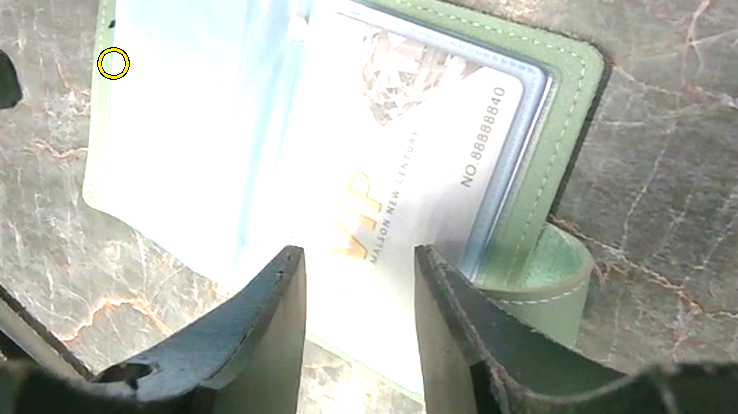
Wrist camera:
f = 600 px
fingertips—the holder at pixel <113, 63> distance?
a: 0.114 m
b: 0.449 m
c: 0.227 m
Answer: a
